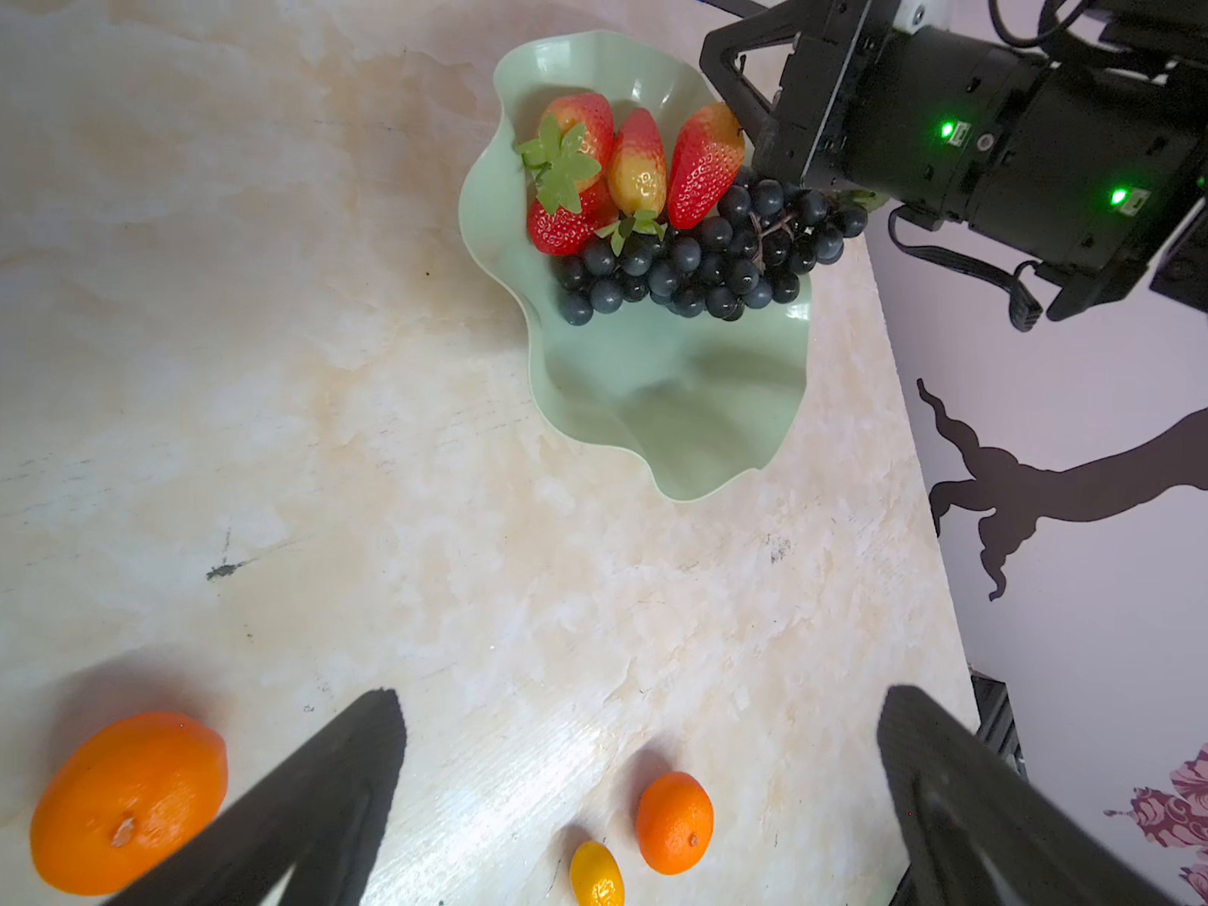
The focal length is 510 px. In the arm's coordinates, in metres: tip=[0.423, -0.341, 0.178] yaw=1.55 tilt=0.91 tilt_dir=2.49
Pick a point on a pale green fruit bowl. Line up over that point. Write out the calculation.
Pale green fruit bowl: pixel (687, 391)
Where the gripper would land: (405, 626)
Error right in the picture: about 0.154 m
Error up in the picture: about 0.123 m
Picture right, in the arm's axes = (cos(yaw), sin(yaw)) = (cos(1.55), sin(1.55)) = (0.021, 1.000)
Picture up, in the arm's axes = (-sin(yaw), cos(yaw)) = (-1.000, 0.021)
Move = error right * picture right + error up * picture up = 0.154 * (0.021, 1.000) + 0.123 * (-1.000, 0.021) = (-0.120, 0.157) m
Target = tip + move = (0.423, -0.341) + (-0.120, 0.157) = (0.303, -0.184) m
Distance to move = sqrt((-0.120)^2 + 0.157^2) = 0.198 m
Lined up before the move (within 0.02 m)? 0.198 >= 0.02, so no
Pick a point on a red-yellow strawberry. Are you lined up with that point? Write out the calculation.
Red-yellow strawberry: pixel (637, 161)
Where the gripper would land: (405, 626)
Error right in the picture: about 0.071 m
Error up in the picture: about 0.206 m
Picture right, in the arm's axes = (cos(yaw), sin(yaw)) = (cos(1.55), sin(1.55)) = (0.021, 1.000)
Picture up, in the arm's axes = (-sin(yaw), cos(yaw)) = (-1.000, 0.021)
Move = error right * picture right + error up * picture up = 0.071 * (0.021, 1.000) + 0.206 * (-1.000, 0.021) = (-0.205, 0.075) m
Target = tip + move = (0.423, -0.341) + (-0.205, 0.075) = (0.218, -0.266) m
Distance to move = sqrt((-0.205)^2 + 0.075^2) = 0.218 m
Lined up (within 0.02 m)? 0.218 >= 0.02, so no
